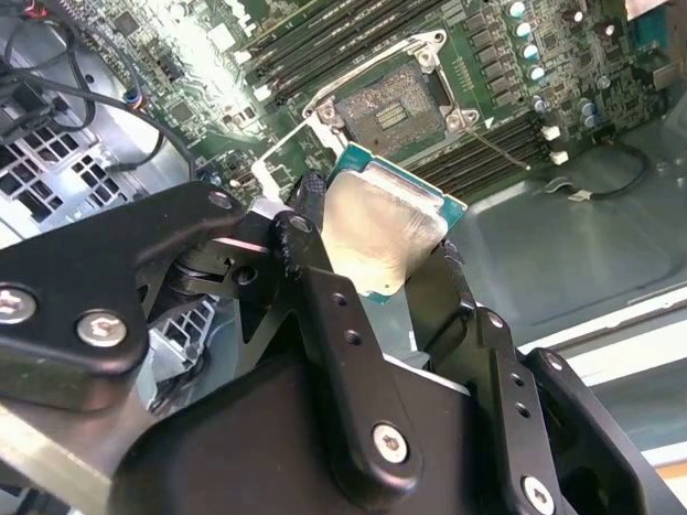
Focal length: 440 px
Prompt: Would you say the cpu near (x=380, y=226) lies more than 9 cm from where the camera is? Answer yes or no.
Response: yes

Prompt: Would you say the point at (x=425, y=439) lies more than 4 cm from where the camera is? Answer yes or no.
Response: yes

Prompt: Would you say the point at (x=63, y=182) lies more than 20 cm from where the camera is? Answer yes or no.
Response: yes

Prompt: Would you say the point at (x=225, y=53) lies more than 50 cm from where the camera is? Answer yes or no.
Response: no

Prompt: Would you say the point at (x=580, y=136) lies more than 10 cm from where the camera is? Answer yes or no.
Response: yes

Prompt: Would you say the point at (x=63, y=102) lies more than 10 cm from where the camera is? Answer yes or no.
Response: yes

